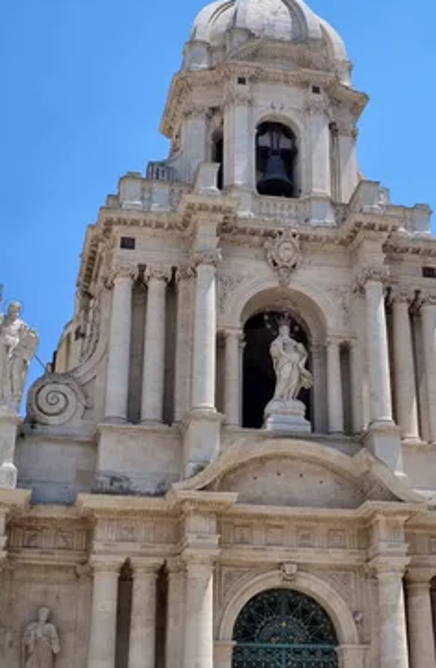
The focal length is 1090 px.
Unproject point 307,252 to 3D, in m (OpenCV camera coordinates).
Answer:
(1.99, -1.80, 23.99)

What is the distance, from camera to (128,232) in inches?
913

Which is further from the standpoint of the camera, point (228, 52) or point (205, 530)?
point (228, 52)

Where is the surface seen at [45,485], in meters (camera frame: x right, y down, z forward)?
(-3.31, 2.89, 21.25)

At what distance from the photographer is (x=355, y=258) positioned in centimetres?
2387

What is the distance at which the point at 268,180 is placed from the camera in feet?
84.4

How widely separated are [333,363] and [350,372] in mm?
442

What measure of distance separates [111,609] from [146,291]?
667 centimetres

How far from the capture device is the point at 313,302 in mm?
23722

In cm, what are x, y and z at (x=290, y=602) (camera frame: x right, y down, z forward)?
(140, 511, 2117)

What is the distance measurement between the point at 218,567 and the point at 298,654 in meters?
2.26

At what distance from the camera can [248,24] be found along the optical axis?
2667 cm

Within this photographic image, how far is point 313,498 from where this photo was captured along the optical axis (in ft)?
69.6

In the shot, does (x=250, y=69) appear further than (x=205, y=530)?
Yes

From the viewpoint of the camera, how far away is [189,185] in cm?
2414

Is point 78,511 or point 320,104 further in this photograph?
point 320,104

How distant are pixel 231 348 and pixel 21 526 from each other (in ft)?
18.3

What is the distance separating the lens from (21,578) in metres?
20.5

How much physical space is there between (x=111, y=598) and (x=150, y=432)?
3278 mm

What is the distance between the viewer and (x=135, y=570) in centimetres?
2017

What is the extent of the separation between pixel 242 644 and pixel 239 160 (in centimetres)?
1054
